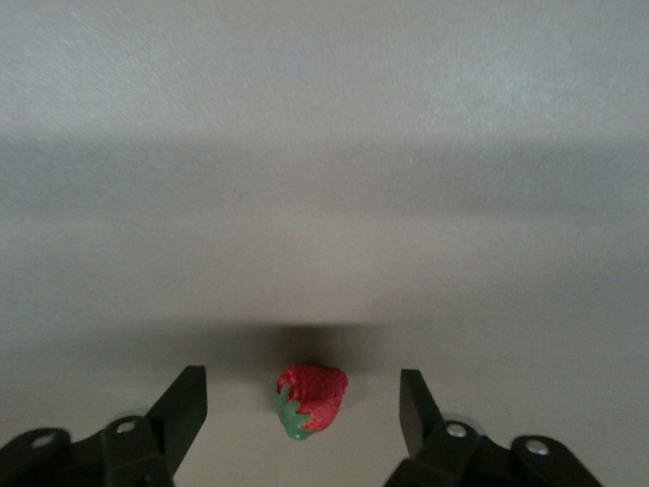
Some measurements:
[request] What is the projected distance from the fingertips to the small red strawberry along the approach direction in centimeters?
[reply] 0.7
